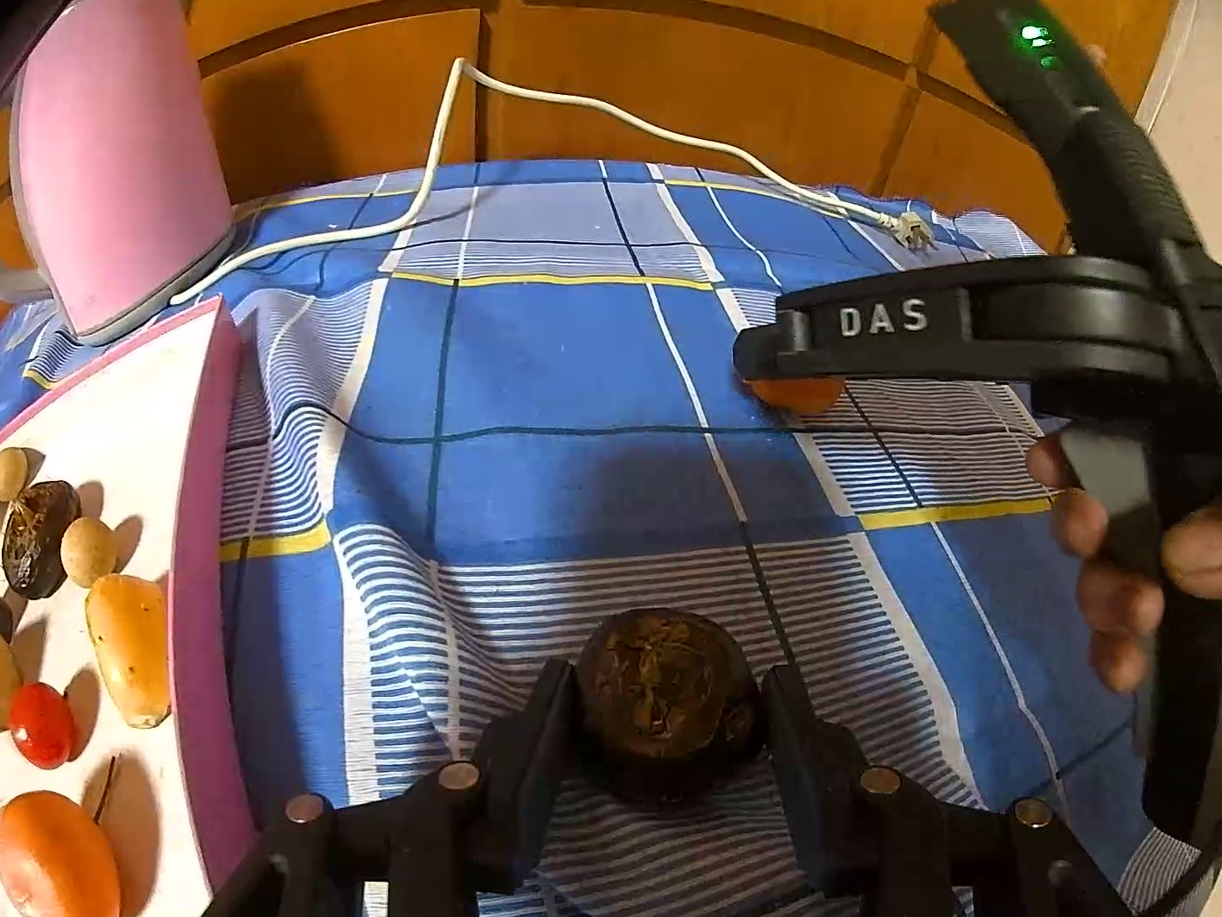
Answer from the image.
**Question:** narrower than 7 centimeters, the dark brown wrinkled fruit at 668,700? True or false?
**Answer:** true

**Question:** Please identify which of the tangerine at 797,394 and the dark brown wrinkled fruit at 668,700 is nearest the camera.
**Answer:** the dark brown wrinkled fruit

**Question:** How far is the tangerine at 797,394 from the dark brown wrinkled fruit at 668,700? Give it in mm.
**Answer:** approximately 128 millimeters

